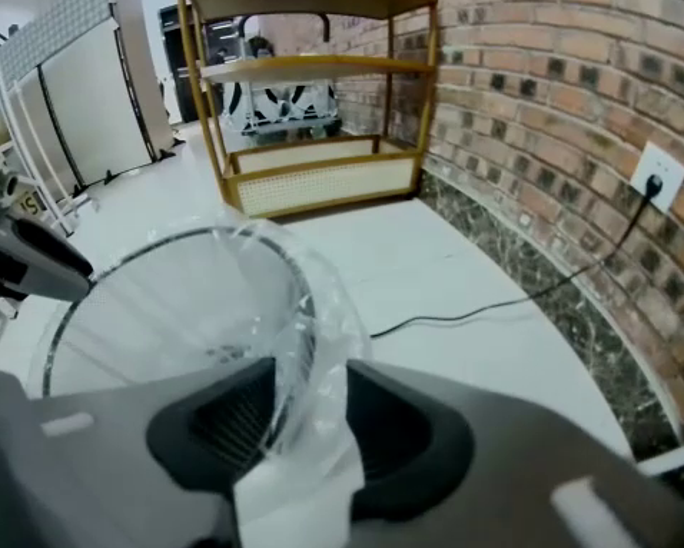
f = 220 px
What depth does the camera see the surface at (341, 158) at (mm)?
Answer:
Along the camera's viewing axis, the surface at (341, 158) is 562 millimetres out.
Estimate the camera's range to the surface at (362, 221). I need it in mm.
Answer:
The camera sees the surface at (362, 221) at a depth of 675 millimetres.
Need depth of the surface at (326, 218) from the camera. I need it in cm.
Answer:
Measured from the camera, the surface at (326, 218) is 68.1 centimetres away.
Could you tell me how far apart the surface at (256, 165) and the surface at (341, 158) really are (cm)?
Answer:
Between the surface at (256, 165) and the surface at (341, 158), the distance is 36.8 centimetres.
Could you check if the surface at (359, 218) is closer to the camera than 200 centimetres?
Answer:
yes
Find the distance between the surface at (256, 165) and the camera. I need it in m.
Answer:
The surface at (256, 165) is at a depth of 0.719 metres.
